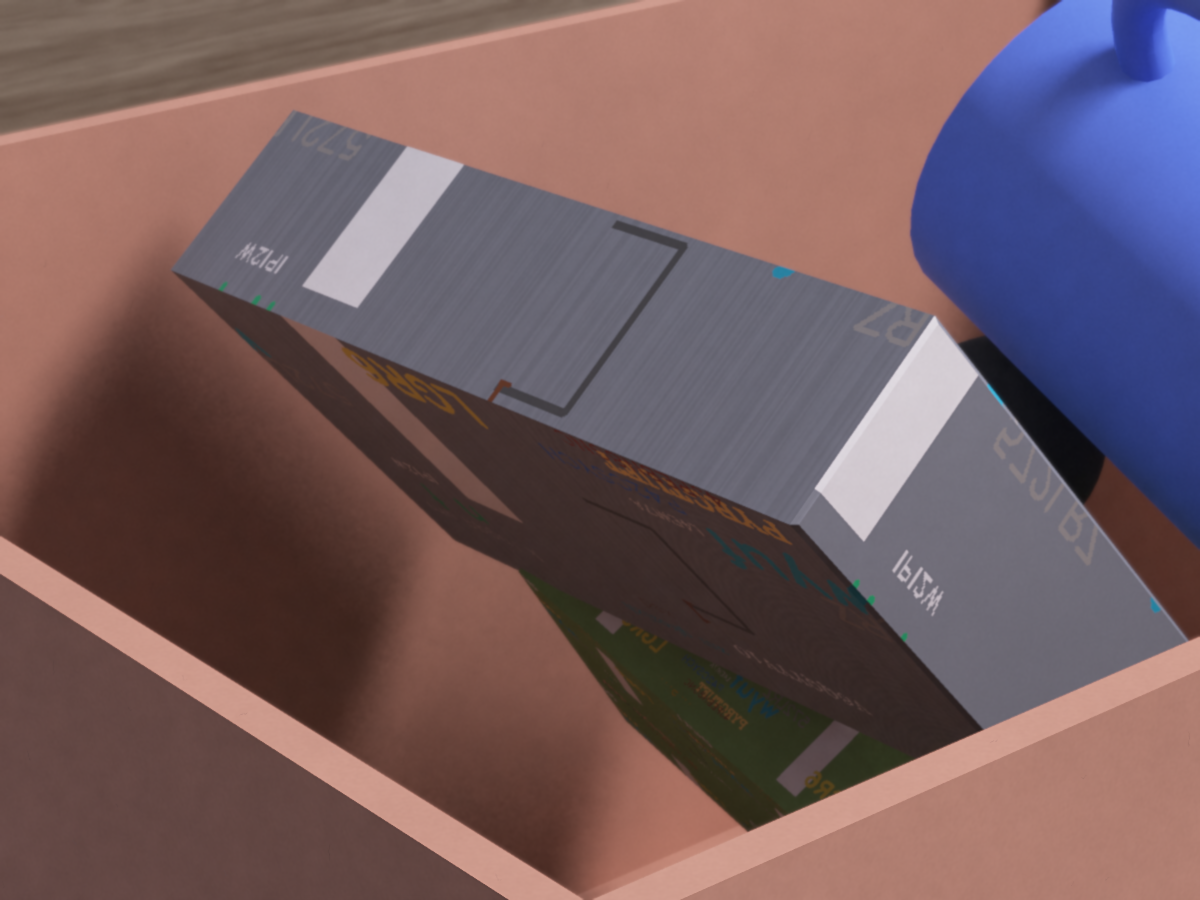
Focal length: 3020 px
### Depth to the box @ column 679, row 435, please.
47.3 cm.

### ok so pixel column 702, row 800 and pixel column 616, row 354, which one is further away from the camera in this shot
Pixel column 702, row 800.

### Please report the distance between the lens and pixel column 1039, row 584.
49.0 cm.

